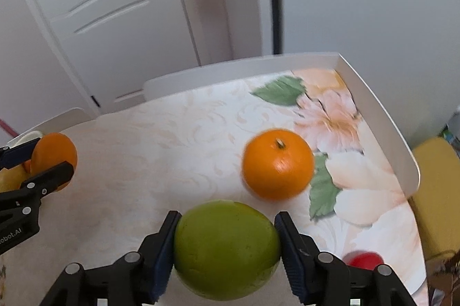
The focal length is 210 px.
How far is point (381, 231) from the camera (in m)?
0.14
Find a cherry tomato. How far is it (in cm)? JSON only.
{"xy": [368, 259], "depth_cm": 11.8}
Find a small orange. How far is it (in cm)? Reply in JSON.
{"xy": [278, 160], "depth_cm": 14.9}
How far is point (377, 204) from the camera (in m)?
0.16
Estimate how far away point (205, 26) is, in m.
0.92
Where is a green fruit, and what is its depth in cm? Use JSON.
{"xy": [227, 246], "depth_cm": 8.3}
